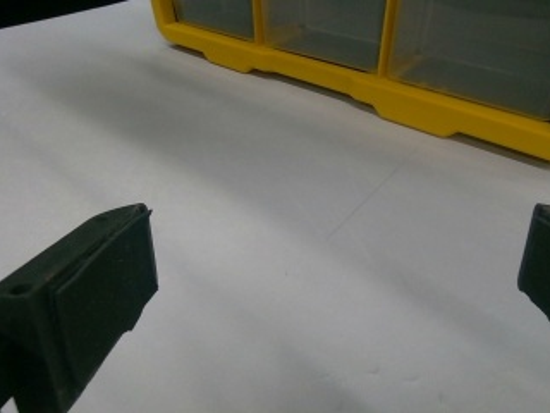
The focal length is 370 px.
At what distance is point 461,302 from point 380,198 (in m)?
0.072

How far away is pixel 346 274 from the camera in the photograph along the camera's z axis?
0.168 m

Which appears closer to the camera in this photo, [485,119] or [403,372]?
[403,372]

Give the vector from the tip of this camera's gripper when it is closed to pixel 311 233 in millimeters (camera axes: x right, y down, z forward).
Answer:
(1, 5, 77)

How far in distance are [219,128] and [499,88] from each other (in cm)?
18.7

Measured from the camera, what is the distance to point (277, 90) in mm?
318

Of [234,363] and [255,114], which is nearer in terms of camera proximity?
[234,363]

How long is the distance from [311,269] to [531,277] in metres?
0.104

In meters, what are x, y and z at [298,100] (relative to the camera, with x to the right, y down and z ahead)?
(0.019, -0.086, 0.302)

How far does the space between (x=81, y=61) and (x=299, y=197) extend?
1.000 ft

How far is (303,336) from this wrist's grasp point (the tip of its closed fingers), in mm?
55

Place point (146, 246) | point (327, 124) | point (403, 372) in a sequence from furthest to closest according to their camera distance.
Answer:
1. point (327, 124)
2. point (403, 372)
3. point (146, 246)

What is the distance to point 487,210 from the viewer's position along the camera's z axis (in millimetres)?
192

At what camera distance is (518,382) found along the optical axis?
0.125 metres

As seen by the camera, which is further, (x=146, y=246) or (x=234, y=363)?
(x=234, y=363)

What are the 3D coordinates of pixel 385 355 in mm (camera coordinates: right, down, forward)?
(42, 56, 137)

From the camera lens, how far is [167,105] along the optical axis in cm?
30.5

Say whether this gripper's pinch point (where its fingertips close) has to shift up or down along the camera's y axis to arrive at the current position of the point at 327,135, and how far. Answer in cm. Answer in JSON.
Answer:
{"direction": "up", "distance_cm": 5.9}

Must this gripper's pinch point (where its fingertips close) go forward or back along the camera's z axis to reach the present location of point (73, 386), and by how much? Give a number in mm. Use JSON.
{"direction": "back", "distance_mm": 46}

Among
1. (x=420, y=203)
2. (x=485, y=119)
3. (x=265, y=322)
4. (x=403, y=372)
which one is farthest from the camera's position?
(x=485, y=119)

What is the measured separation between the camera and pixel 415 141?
248 millimetres

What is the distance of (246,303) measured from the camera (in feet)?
0.523

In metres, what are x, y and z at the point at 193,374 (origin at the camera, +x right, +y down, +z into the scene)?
(-0.029, 0.061, 0.138)

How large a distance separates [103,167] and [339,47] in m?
0.187

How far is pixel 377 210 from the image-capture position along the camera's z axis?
198mm

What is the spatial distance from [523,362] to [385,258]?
0.218 ft

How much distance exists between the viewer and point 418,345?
0.139m
